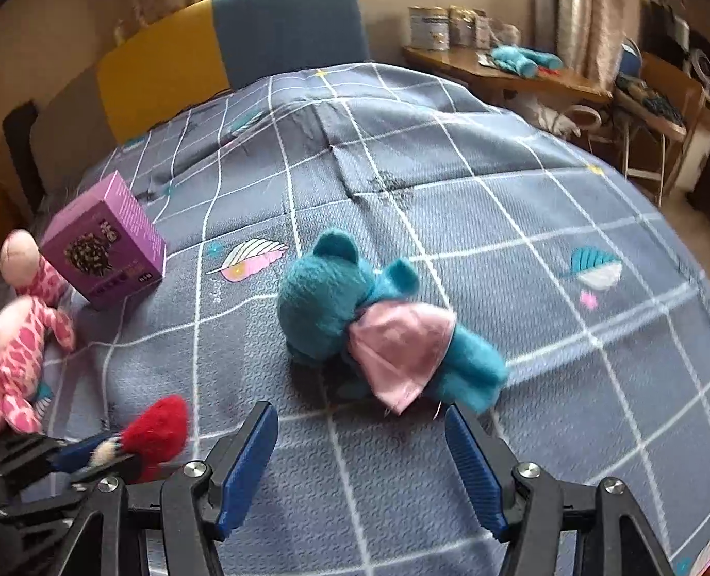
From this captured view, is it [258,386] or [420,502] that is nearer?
[420,502]

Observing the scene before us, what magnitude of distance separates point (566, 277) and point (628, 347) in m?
0.084

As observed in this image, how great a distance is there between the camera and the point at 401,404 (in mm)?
166

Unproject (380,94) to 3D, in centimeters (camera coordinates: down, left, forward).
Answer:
(-32.8, -4.0, 45.9)

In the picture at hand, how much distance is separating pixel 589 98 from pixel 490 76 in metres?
0.368

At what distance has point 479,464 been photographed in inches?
2.95

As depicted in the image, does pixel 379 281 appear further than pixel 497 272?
No

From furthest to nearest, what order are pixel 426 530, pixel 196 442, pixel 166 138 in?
pixel 166 138
pixel 196 442
pixel 426 530

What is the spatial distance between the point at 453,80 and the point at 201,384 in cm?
82.1

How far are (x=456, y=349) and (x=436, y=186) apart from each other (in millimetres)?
212

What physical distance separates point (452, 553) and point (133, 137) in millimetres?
1065

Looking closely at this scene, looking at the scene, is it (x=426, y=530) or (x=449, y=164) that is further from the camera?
(x=449, y=164)

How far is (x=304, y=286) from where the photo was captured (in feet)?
0.592

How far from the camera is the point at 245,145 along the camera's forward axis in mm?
429

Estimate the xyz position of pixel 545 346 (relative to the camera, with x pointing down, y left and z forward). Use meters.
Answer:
(0.040, -0.140, 0.199)

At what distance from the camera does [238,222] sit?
1.083 ft

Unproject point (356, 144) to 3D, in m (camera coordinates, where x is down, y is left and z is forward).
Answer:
(-0.182, -0.001, 0.372)

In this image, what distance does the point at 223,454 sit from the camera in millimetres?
78

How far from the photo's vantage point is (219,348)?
235 millimetres

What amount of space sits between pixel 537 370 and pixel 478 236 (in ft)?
0.445

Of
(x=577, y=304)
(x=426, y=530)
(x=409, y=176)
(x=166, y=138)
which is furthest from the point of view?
(x=166, y=138)

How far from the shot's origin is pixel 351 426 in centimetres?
18.3

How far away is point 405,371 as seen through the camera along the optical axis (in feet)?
0.558
